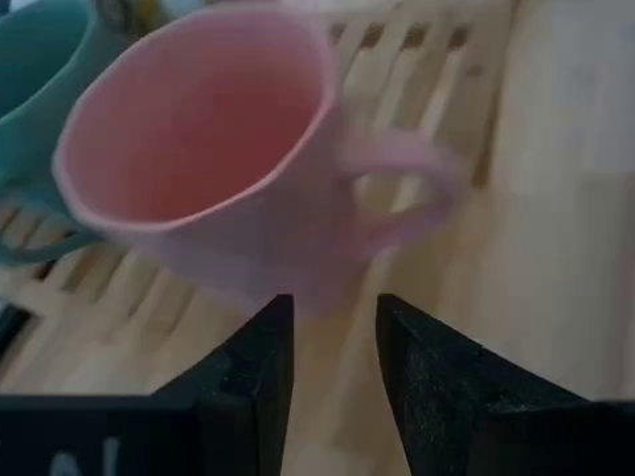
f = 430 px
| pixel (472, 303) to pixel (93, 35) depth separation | 18.1 centimeters |
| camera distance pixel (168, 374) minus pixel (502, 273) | -15.6 centimeters |
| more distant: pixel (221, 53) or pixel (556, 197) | Pixel (556, 197) |
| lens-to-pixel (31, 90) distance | 20.6 centimeters |
